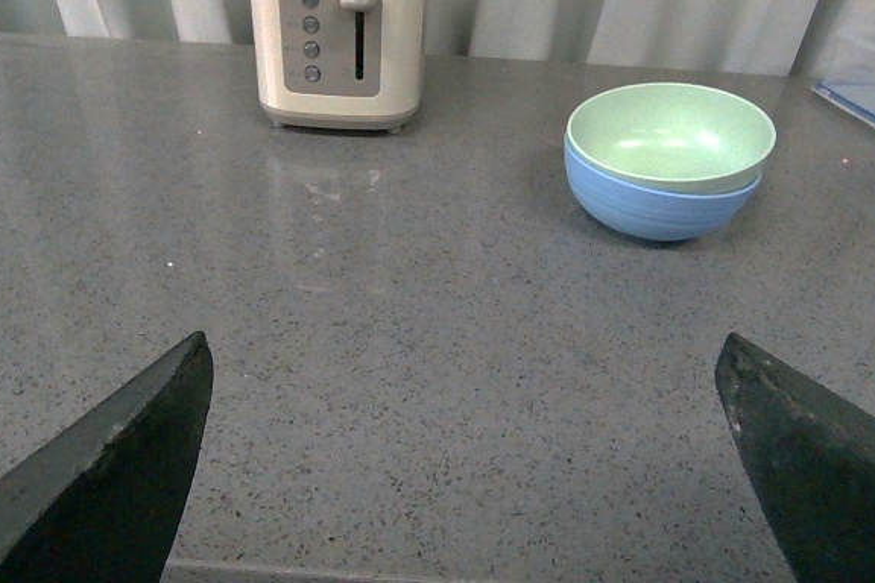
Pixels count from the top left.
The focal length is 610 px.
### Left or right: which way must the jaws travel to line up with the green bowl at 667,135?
Right.

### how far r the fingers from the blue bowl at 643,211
About 0.323 m.

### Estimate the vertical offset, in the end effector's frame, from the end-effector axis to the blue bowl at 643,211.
0.116 m down.

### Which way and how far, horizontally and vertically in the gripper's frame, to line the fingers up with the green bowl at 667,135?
0.200 m to the right / 0.105 m down.

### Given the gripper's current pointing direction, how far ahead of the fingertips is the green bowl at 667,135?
About 0.369 m.

